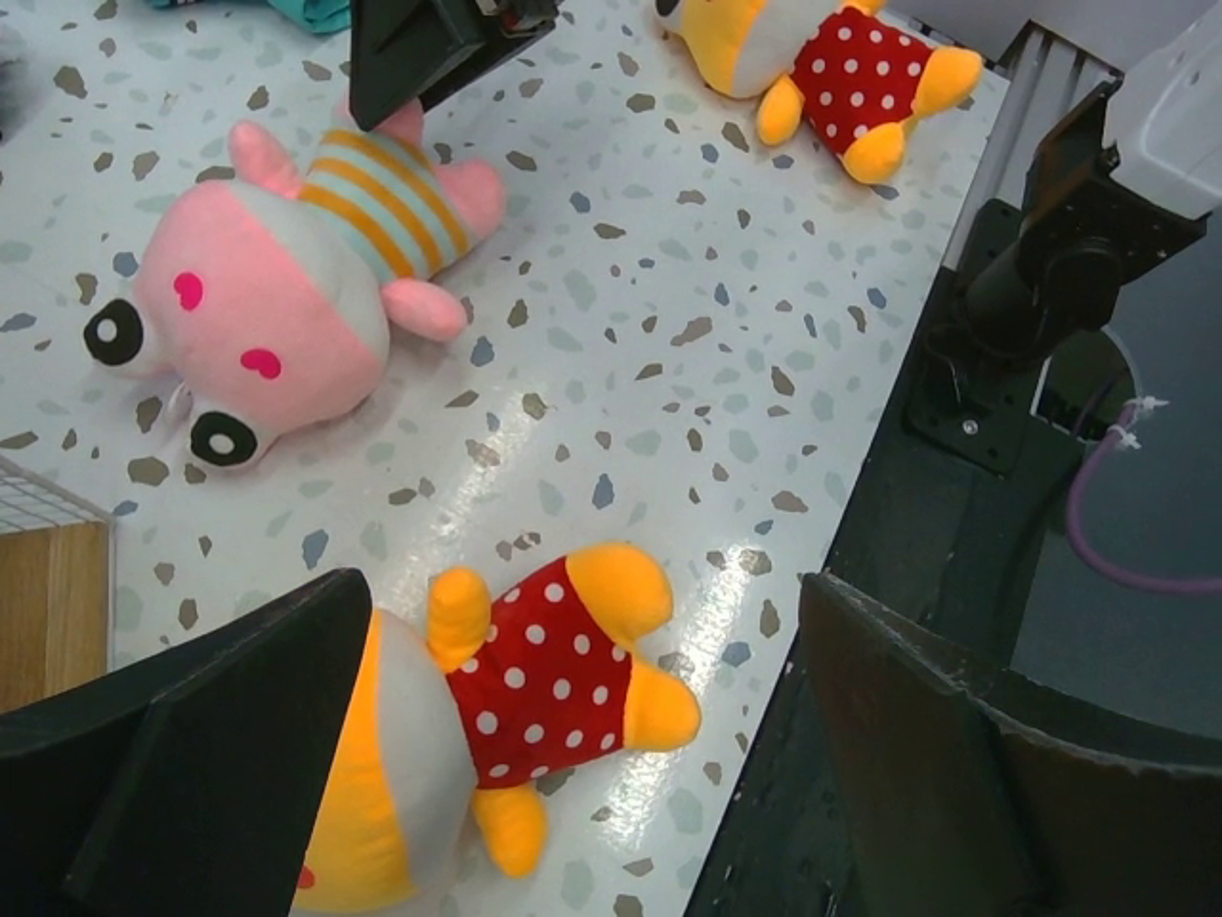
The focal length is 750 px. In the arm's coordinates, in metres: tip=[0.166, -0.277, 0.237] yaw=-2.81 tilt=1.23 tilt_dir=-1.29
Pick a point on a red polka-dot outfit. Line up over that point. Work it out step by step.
Red polka-dot outfit: pixel (541, 696)
Going straight down, the gripper lands at: (538, 674)
Gap right in the image ≈ 0.002 m
Gap up in the image ≈ -0.008 m
Image right, in the arm's axes = (cos(yaw), sin(yaw)) = (cos(-2.81), sin(-2.81)) = (-0.946, -0.326)
Image up, in the arm's axes = (-sin(yaw), cos(yaw)) = (0.326, -0.946)
Move = gap right × image right + gap up × image up = 0.002 × (-0.946, -0.326) + (-0.008) × (0.326, -0.946) = (-0.005, 0.007) m
Target = tip + move = (0.166, -0.277) + (-0.005, 0.007) = (0.161, -0.270) m
Distance to move = √((-0.005)² + 0.007²) = 0.009 m
Lined up before the move (within 0.02 m)? 0.009 < 0.02, so yes
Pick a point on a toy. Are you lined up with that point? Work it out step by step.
Toy: pixel (273, 276)
Going straight down, the gripper lands at: (538, 674)
Gap right in the image ≈ -0.118 m
Gap up in the image ≈ 0.157 m
Image right, in the arm's axes = (cos(yaw), sin(yaw)) = (cos(-2.81), sin(-2.81)) = (-0.946, -0.326)
Image up, in the arm's axes = (-sin(yaw), cos(yaw)) = (0.326, -0.946)
Move = gap right × image right + gap up × image up = -0.118 × (-0.946, -0.326) + 0.157 × (0.326, -0.946) = (0.163, -0.110) m
Target = tip + move = (0.166, -0.277) + (0.163, -0.110) = (0.329, -0.387) m
Distance to move = √(0.163² + (-0.110)²) = 0.197 m
Lined up (within 0.02 m)? 0.197 ≥ 0.02, so no
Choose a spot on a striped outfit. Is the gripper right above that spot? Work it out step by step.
Striped outfit: pixel (371, 182)
Going straight down, the gripper lands at: (538, 674)
Gap right in the image ≈ -0.090 m
Gap up in the image ≈ 0.228 m
Image right, in the arm's axes = (cos(yaw), sin(yaw)) = (cos(-2.81), sin(-2.81)) = (-0.946, -0.326)
Image up, in the arm's axes = (-sin(yaw), cos(yaw)) = (0.326, -0.946)
Move = gap right × image right + gap up × image up = -0.090 × (-0.946, -0.326) + 0.228 × (0.326, -0.946) = (0.159, -0.186) m
Target = tip + move = (0.166, -0.277) + (0.159, -0.186) = (0.325, -0.463) m
Distance to move = √(0.159² + (-0.186)²) = 0.245 m
Lined up (within 0.02 m)? 0.245 ≥ 0.02, so no
